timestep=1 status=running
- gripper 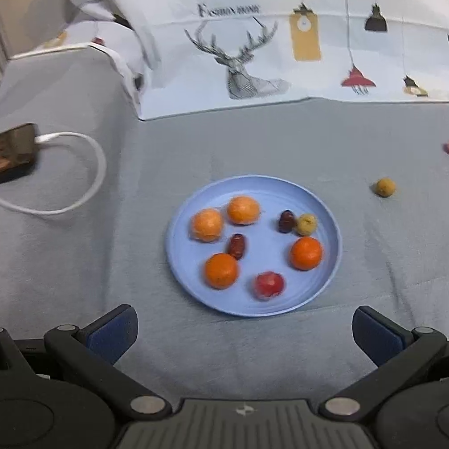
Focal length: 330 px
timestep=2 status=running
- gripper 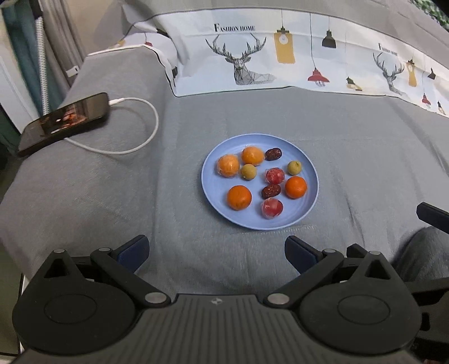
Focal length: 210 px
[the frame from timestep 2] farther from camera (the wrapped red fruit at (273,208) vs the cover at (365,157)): The cover.
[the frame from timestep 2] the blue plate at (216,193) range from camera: 34.4 centimetres.
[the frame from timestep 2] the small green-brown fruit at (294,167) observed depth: 35.1 centimetres.
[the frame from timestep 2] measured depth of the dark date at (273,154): 37.4 centimetres.
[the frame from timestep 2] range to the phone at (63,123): 22.6 centimetres.
